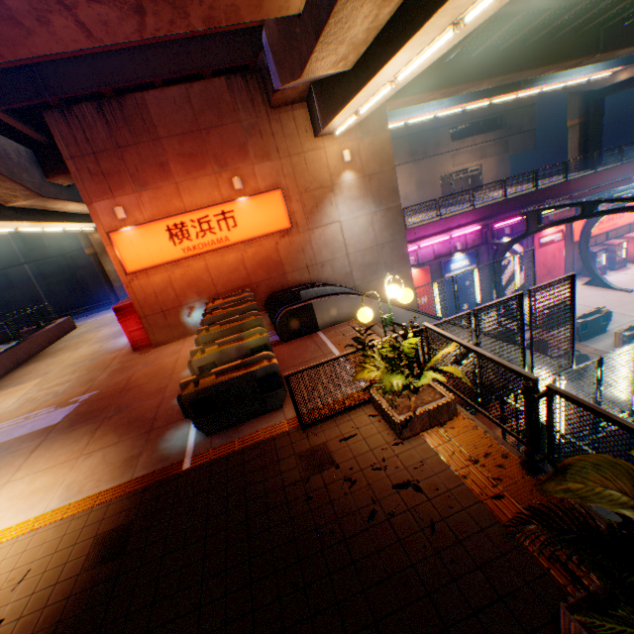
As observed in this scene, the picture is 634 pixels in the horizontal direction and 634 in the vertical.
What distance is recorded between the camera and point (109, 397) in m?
9.59

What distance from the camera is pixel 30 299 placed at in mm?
32719

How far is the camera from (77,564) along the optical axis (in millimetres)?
4473

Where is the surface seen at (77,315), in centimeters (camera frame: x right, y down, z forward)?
(-2350, -15, 3114)

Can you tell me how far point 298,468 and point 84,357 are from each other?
14.2 meters

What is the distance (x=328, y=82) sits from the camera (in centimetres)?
997

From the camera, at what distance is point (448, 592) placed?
3.11 meters

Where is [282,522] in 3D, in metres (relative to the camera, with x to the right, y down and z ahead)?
(-0.46, 2.77, 4.27)

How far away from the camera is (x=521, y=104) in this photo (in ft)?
135

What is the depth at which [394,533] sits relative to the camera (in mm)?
3762

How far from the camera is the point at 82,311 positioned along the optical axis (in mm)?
32844

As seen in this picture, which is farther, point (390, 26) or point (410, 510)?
point (390, 26)

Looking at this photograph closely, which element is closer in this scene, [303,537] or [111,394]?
[303,537]

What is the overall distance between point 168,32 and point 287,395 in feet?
25.8

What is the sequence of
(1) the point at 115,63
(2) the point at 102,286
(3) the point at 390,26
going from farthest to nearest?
(2) the point at 102,286, (1) the point at 115,63, (3) the point at 390,26

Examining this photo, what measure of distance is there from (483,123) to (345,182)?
39702 mm

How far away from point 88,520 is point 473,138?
50.2 metres

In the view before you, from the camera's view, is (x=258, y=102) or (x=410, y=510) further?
(x=258, y=102)

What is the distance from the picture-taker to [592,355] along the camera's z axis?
15312mm

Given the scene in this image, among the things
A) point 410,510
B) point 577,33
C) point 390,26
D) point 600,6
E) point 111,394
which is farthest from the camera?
point 577,33

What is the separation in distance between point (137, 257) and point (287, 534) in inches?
454

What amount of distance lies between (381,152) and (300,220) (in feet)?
15.1

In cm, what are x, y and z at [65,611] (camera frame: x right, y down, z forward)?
(-308, 362, 389)
